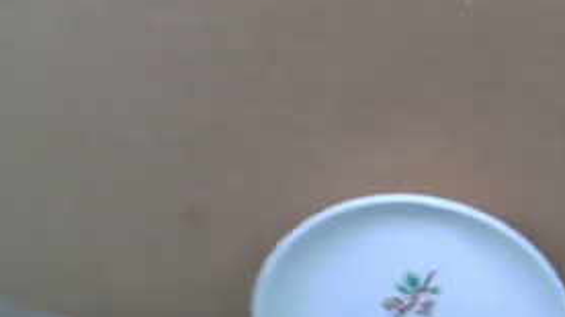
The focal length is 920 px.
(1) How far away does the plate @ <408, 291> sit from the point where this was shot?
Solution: 30.1 cm.
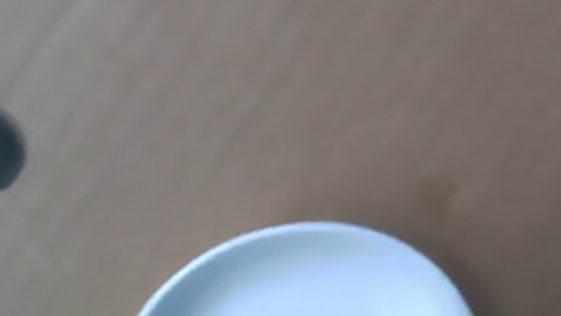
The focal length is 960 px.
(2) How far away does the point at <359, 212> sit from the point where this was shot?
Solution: 27.5 cm.
